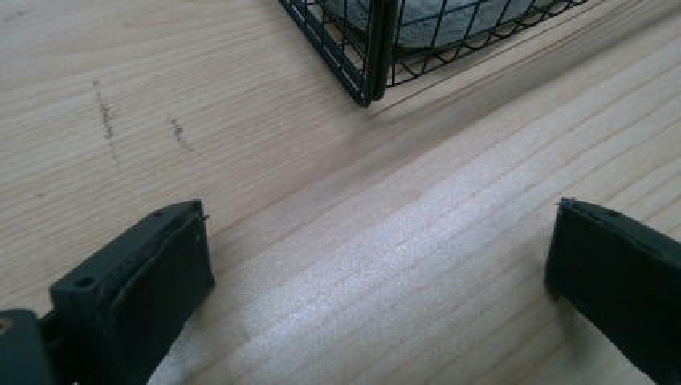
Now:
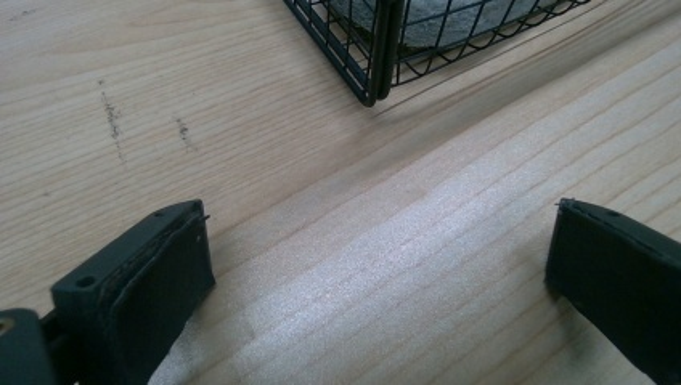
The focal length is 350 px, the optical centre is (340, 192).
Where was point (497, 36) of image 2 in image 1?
[493, 36]
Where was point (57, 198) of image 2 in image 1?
[51, 199]
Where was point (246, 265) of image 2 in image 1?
[240, 267]
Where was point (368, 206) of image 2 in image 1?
[363, 207]
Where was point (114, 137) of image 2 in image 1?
[109, 138]
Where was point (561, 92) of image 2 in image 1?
[557, 92]
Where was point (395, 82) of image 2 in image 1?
[391, 83]
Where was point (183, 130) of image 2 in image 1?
[178, 131]
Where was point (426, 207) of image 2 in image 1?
[421, 208]
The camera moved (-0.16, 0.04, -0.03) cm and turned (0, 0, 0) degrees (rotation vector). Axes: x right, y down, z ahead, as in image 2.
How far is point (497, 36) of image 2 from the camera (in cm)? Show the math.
In image 1: (493, 36)
Lens distortion: small
Without the rotation = (493, 36) rotated by (0, 0, 0) degrees = (493, 36)
Shift in x = 493 − 497 = -4 px, too small to triangulate
Depth by eye ≈ 13.9 cm
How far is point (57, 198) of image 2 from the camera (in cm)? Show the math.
In image 1: (51, 199)
Lens distortion: small
Without the rotation = (51, 199) rotated by (0, 0, 0) degrees = (51, 199)
Shift in x = 51 − 57 = -6 px, too small to triangulate
Depth by eye ≈ 10.9 cm
